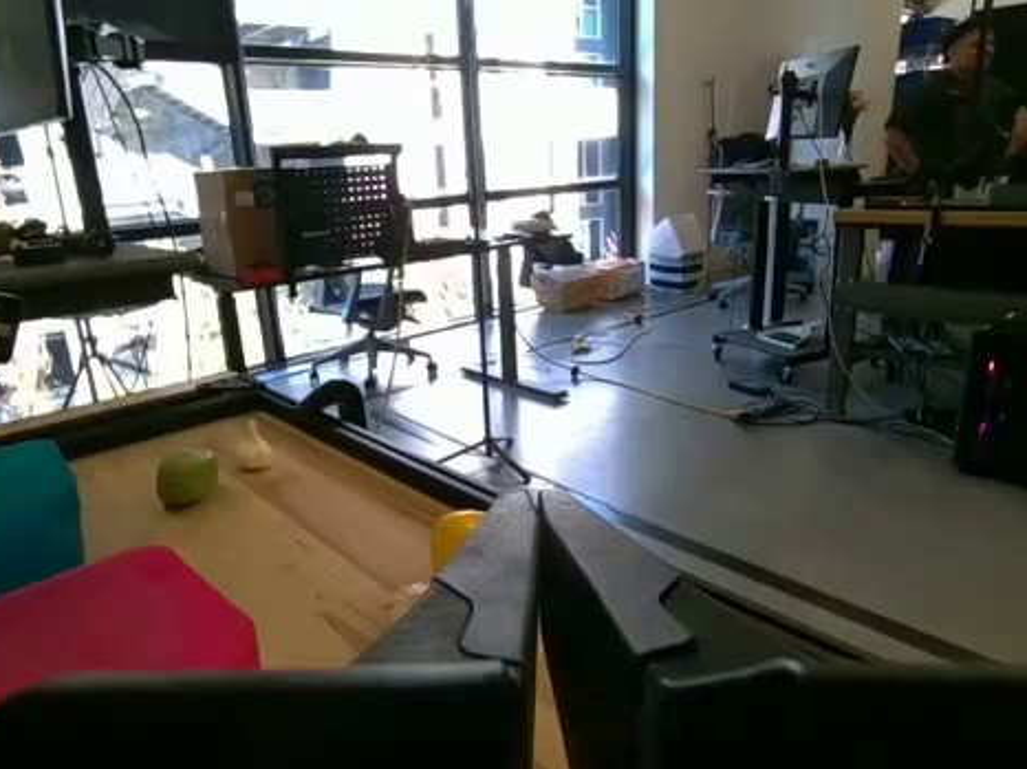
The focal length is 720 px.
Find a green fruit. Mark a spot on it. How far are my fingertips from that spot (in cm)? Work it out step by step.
Where the fingertips would meet: pixel (549, 520), depth ≈ 10.9 cm
Green fruit: pixel (188, 474), depth ≈ 56.4 cm
Ahead = object depth - fingertip depth = 56.4 - 10.9 = 45.5 cm
Right of the fingertips ≈ -24.1 cm
Down from the fingertips ≈ 4.2 cm
Straight-line distance = √(ahead² + right² + down²) = √(45.5² + (-24.1)² + 4.2²) = 51.7 cm
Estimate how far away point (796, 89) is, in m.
2.869
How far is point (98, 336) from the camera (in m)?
2.886
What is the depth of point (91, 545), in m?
0.515
